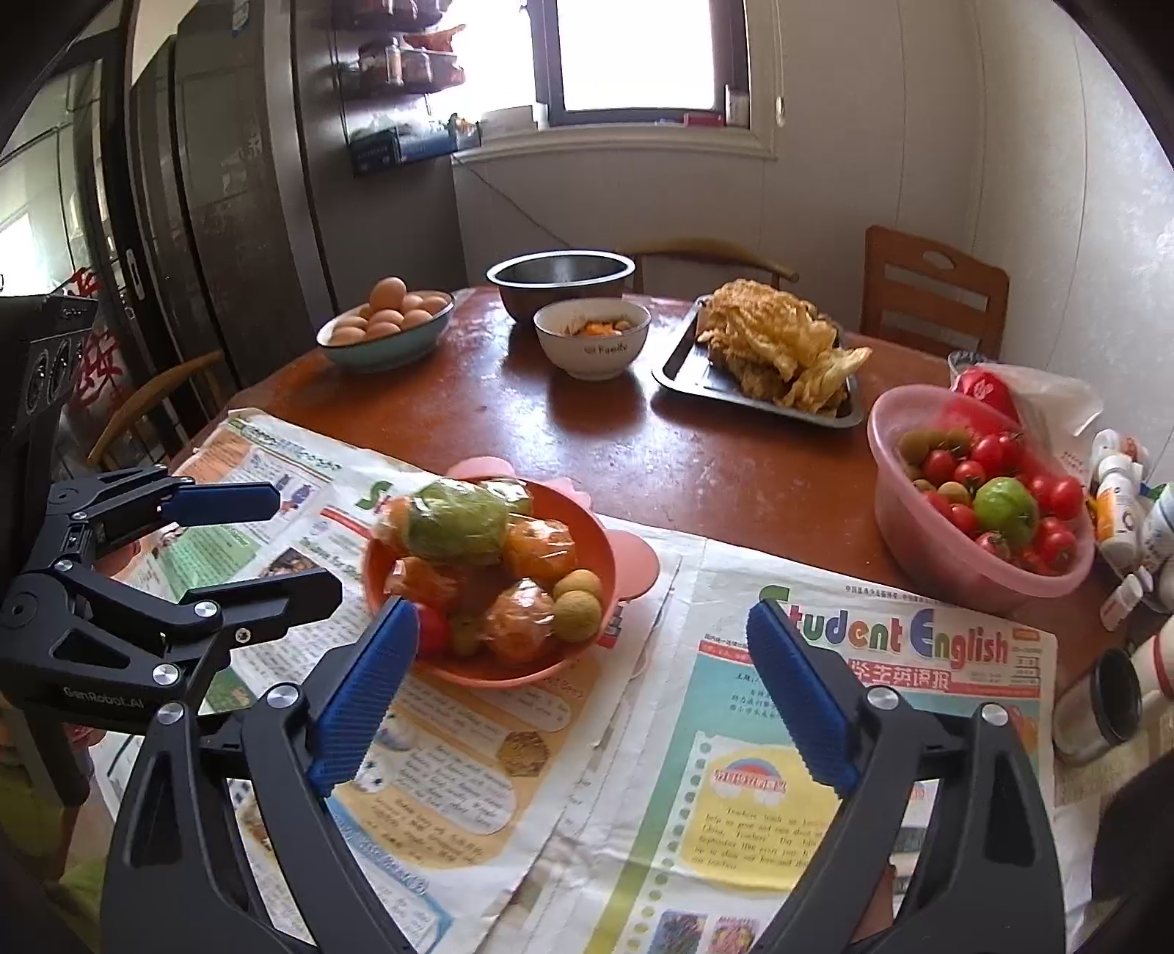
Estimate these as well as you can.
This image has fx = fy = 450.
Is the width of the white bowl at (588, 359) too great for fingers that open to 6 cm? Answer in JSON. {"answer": true}
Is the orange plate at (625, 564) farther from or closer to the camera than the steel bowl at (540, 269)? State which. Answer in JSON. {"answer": "closer"}
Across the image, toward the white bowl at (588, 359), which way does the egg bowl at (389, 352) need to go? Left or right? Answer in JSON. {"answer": "right"}
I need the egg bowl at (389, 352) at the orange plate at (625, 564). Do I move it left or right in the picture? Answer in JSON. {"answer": "right"}
